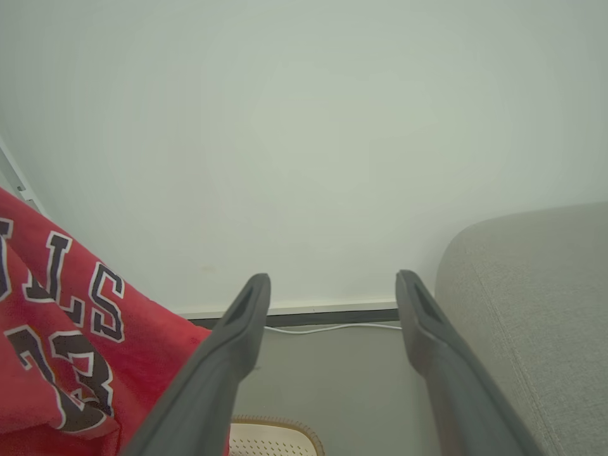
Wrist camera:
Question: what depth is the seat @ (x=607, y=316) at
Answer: roughly 249 mm

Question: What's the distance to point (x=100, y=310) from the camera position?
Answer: roughly 221 mm

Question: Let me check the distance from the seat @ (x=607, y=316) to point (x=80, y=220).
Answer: roughly 1073 mm

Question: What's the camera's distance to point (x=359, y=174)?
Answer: roughly 670 mm

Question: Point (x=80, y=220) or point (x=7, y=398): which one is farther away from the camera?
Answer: point (x=80, y=220)

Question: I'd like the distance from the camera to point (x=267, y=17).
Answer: roughly 573 mm

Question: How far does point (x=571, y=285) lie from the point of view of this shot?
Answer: roughly 297 mm

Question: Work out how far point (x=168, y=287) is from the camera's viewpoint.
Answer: roughly 935 mm

